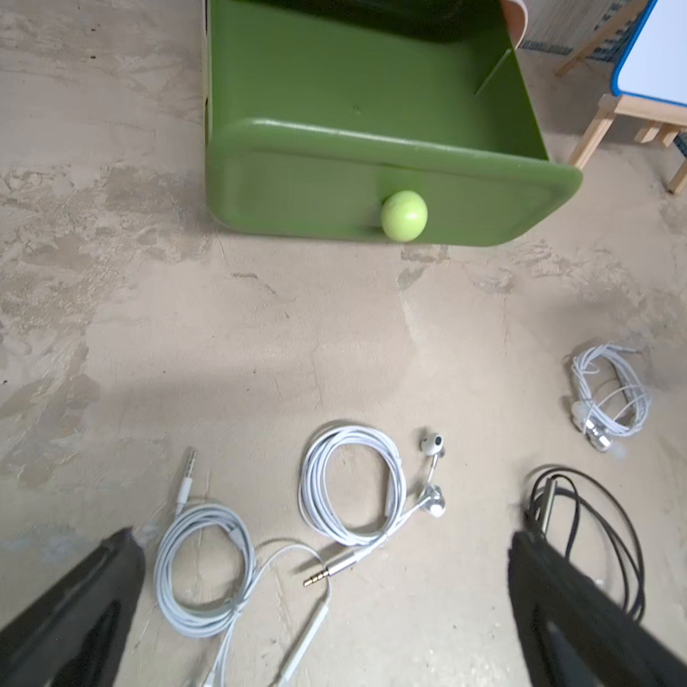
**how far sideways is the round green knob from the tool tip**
right: 36 millimetres

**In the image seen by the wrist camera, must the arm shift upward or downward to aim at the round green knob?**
up

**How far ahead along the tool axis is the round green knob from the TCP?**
133 millimetres

